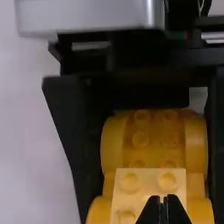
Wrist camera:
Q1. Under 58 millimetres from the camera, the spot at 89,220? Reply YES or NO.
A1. NO

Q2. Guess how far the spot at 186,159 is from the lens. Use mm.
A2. 132 millimetres

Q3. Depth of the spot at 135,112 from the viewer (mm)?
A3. 156 millimetres

